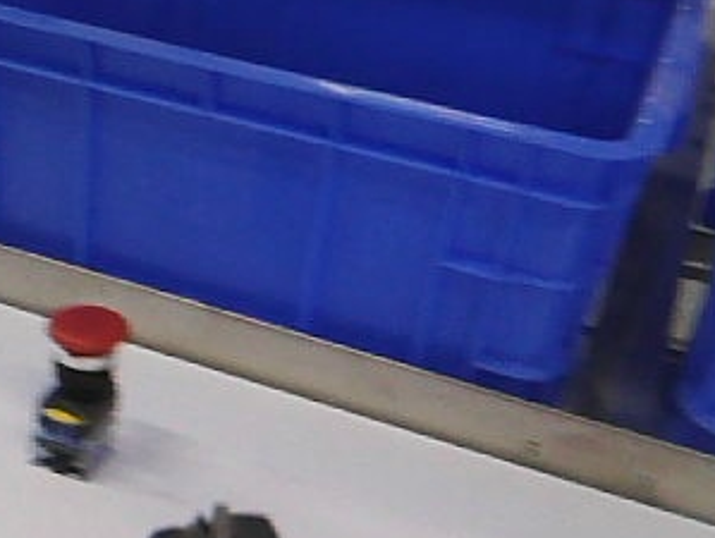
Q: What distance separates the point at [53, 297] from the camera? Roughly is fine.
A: approximately 26 inches
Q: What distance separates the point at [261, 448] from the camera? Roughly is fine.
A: approximately 23 inches
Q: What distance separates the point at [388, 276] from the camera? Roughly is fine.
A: approximately 24 inches
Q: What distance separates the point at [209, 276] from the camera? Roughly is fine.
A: approximately 25 inches
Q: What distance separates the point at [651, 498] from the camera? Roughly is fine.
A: approximately 24 inches
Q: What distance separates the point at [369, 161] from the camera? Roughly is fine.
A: approximately 23 inches
